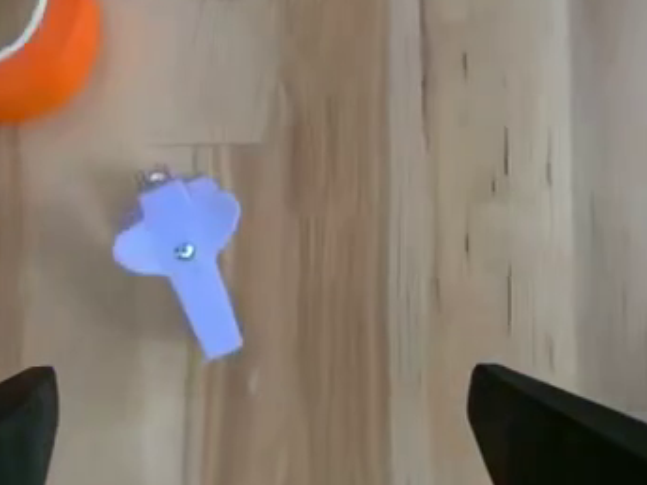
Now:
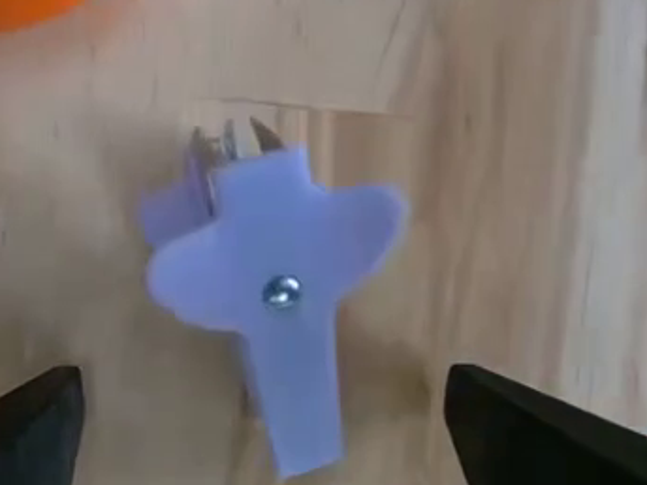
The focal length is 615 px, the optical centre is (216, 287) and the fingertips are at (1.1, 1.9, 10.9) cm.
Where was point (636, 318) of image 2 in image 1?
[434, 249]
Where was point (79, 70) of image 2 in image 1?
[75, 137]
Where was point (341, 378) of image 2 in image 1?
[234, 298]
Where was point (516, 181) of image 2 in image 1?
[347, 175]
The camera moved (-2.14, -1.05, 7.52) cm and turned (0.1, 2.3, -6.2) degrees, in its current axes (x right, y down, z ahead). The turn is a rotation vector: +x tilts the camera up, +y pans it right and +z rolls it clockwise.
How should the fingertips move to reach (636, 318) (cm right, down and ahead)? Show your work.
Match in image 1: (434, 249)
Lens distortion: small
Without the rotation = (434, 249) rotated by (-0.1, -2.3, 6.2) degrees = (409, 273)
Parallax in x = 409 - 636 = -227 px
Pixels from centre = 409 - 216 = 193 px
Depth = (focal length * move right - pixels from centre * move ahead) / parallax = (615 * (-2.14) - 193 * 7.52) / (-227) = (-1316.1 - 1451.36) / (-227) = -2767.46 / (-227) = 12.2 cm
Right of the camera = (x - centre x) * depth / focal length = (636 - 216) * 12.2 / 615 = 8.3 cm
Down from the camera = (y - centre y) * depth / focal length = (318 - 287) * 12.2 / 615 = 0.6 cm
Offset = (right, down, depth) - fingertips = (8.3, 0.6, 12.2) - (1.1, 1.9, 10.9) = (7.2, -1.3, 1.3) cm
Would the fingertips close on that exact spot? no
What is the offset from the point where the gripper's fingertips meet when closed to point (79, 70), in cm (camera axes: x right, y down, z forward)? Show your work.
Match in image 1: (75, 137)
Lens distortion: small
Without the rotation = (75, 137) rotated by (-0.1, -2.3, 6.2) degrees = (66, 121)
Parallax in y = 121 - 70 = 51 px
Pixels from centre = 121 - 287 = -166 px
Depth = (focal length * move down - pixels from centre * move ahead) / parallax = (615 * (-1.05) - (-166) * 7.52) / 51 = (-645.75 - (-1248.32)) / 51 = 602.57 / 51 = 11.8 cm
Right of the camera = (x - centre x) * depth / focal length = (79 - 216) * 11.8 / 615 = -2.6 cm
Down from the camera = (y - centre y) * depth / focal length = (70 - 287) * 11.8 / 615 = -4.2 cm
Offset = (right, down, depth) - fingertips = (-2.6, -4.2, 11.8) - (1.1, 1.9, 10.9) = (-3.7, -6.1, 0.9) cm
Would the fingertips close on that exact spot? no
